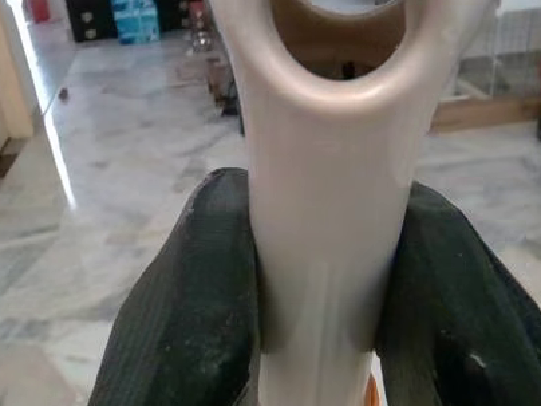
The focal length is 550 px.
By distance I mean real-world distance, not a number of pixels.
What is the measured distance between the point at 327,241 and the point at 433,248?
15mm

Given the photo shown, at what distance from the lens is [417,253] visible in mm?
73

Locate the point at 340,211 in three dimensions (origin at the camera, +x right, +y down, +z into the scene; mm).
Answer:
(8, 1, 65)

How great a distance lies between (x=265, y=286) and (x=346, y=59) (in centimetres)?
3.3

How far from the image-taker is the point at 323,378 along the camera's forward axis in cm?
8.9

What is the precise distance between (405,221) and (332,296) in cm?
1.5

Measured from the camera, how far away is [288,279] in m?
0.07

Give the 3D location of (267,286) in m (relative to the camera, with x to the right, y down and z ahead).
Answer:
(0.000, 0.011, 0.077)

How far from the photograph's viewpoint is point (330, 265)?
71 millimetres

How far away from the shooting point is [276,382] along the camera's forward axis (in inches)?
3.60

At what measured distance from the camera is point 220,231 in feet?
0.24

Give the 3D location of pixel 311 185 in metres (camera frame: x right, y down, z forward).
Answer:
(0.005, -0.002, 0.063)

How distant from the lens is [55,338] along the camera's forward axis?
124.4cm

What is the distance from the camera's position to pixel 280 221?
0.07 meters

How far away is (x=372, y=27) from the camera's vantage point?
2.56 inches

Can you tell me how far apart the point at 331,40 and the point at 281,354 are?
4.8 centimetres
